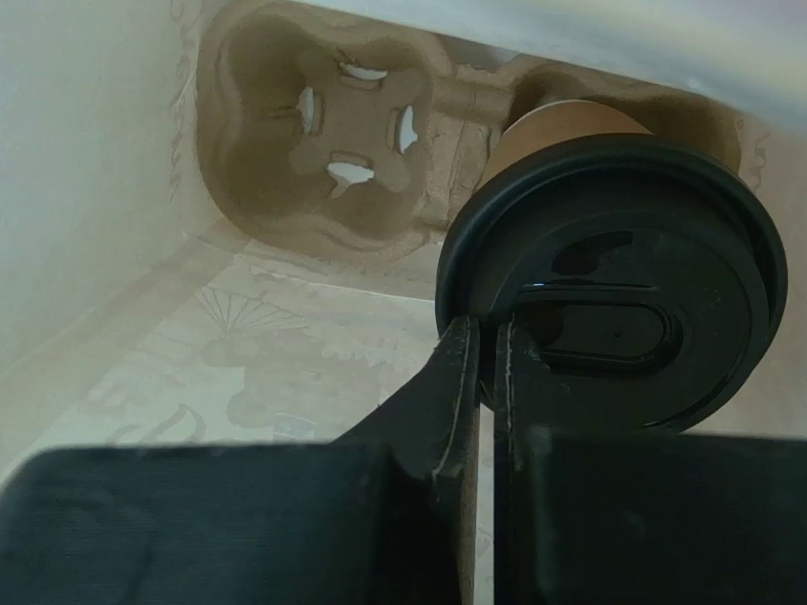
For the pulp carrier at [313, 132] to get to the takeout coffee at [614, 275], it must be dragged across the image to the right.
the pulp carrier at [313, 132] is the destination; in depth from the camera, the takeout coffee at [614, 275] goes farther
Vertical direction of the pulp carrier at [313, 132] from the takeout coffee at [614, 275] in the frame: up
